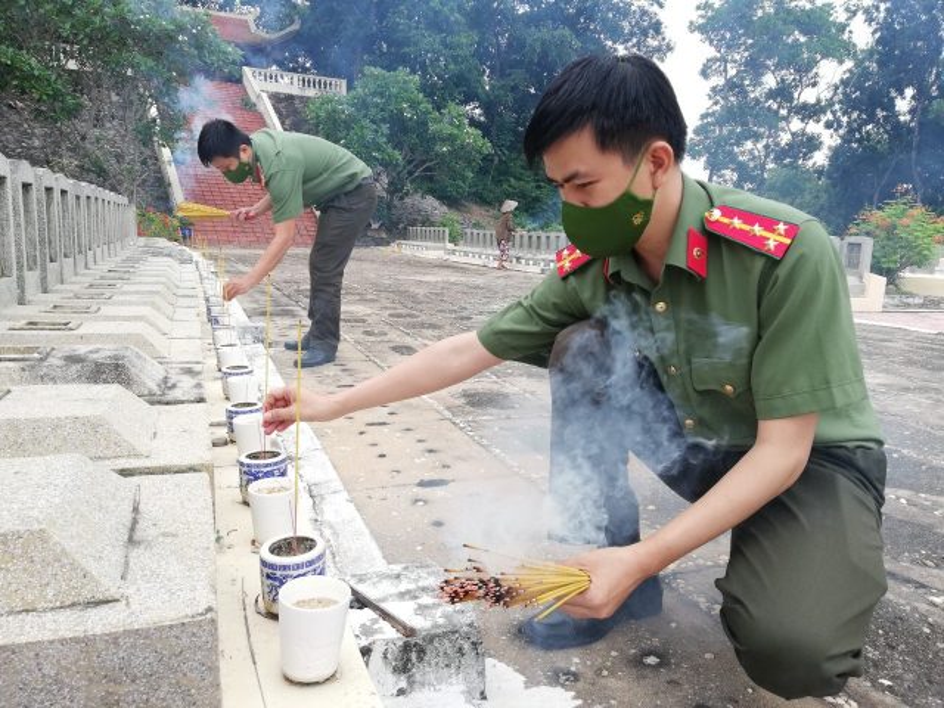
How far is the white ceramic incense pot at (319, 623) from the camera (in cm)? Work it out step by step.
Opposite edges: (315, 575), (312, 684)
Actual size ~ 22.6 cm
Apparent size = sqrt((315 - 312)**2 + (684 - 575)**2) = 109 px
Focal length ~ 720 px
Distance from the camera = focal length * actual size / apparent size = 720 * 22.6 / 109 = 149.3 cm
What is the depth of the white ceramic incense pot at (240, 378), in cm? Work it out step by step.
Opposite edges: (234, 365), (234, 402)
Actual size ~ 17.2 cm
Apparent size = 402 - 365 = 37 px
Distance from the camera = focal length * actual size / apparent size = 720 * 17.2 / 37 = 334.7 cm
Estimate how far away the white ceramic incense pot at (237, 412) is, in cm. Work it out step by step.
Opposite edges: (258, 402), (228, 436)
Actual size ~ 17.5 cm
Apparent size = sqrt((258 - 228)**2 + (436 - 402)**2) = 45 px
Distance from the camera = focal length * actual size / apparent size = 720 * 17.5 / 45 = 280.0 cm
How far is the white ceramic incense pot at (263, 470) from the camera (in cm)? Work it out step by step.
Opposite edges: (247, 453), (247, 504)
Actual size ~ 16.3 cm
Apparent size = 504 - 453 = 51 px
Distance from the camera = focal length * actual size / apparent size = 720 * 16.3 / 51 = 230.1 cm
